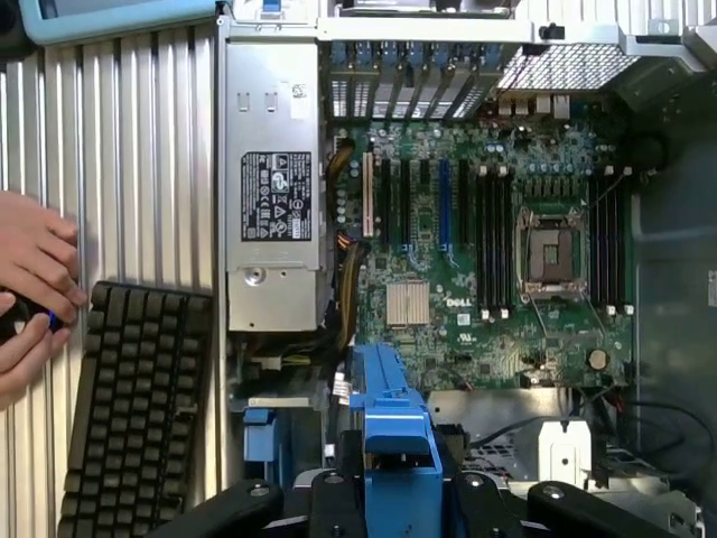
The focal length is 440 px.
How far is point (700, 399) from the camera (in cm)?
39.3
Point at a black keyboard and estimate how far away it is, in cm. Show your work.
Location: (134, 415)
Opposite edges: (76, 408), (194, 425)
Apparent size = √((194 - 76)² + (425 - 408)²) = 119 px
True size ≈ 12.2 cm
Distance from the camera = focal length · true size / apparent size = 440 · 12.2 / 119 = 45.1 cm
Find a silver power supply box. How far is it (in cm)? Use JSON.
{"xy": [269, 191], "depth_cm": 31.8}
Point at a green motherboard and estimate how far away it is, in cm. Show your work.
Location: (493, 258)
Opposite edges: (479, 120), (489, 387)
Apparent size = √((489 - 479)² + (387 - 120)²) = 267 px
True size ≈ 28.8 cm
Distance from the camera = focal length · true size / apparent size = 440 · 28.8 / 267 = 47.5 cm
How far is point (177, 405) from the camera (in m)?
0.448
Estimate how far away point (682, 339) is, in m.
0.413
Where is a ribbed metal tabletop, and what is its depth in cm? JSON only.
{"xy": [123, 168], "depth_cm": 48.0}
